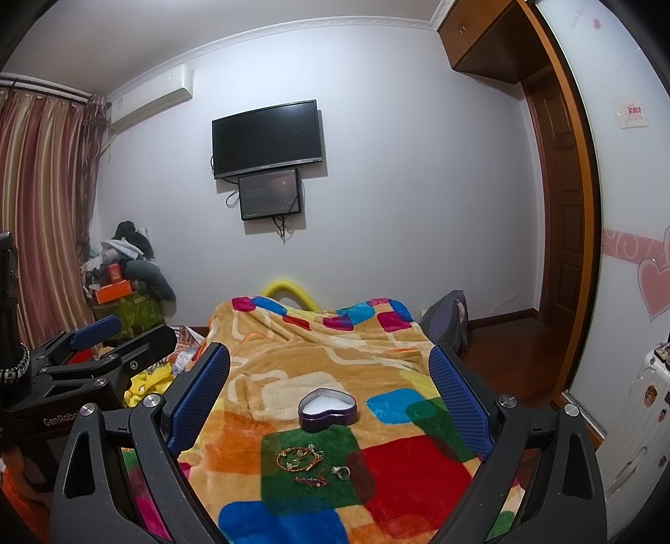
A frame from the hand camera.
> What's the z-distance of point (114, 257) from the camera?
Around 137.7 cm.
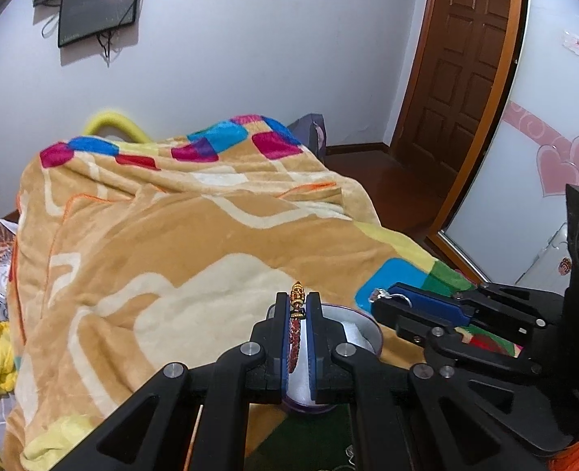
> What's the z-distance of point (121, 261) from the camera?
Around 23.4 cm.
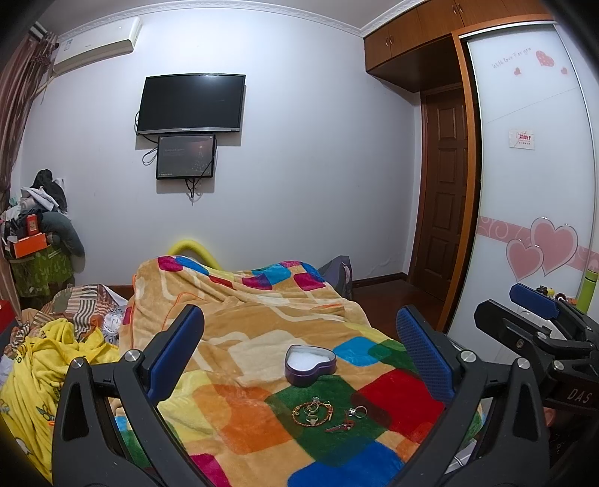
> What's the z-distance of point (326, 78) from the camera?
Around 151.6 cm.
